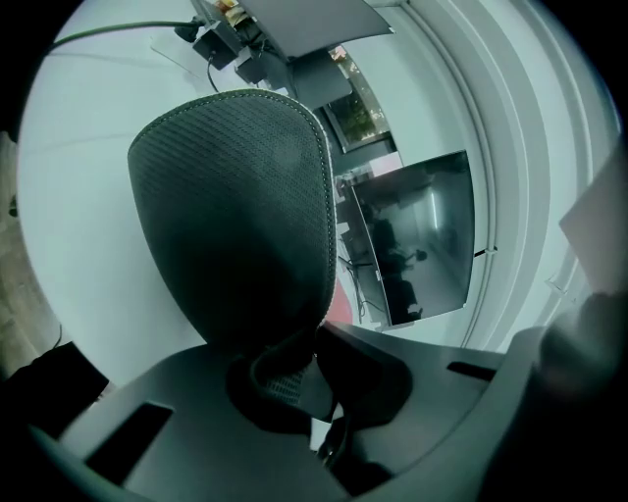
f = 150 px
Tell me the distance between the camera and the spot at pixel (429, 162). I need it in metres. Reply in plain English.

0.304 m, roughly.

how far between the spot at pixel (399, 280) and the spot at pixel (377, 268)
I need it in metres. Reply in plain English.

approx 0.105 m

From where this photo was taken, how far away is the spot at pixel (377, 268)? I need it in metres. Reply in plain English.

Estimated at 0.484 m.

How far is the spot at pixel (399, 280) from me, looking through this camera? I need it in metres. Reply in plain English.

I'd estimate 0.488 m.

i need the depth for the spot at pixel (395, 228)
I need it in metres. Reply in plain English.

It's 0.410 m away.

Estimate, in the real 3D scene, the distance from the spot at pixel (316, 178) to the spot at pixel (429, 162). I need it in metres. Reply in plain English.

They're about 0.419 m apart.

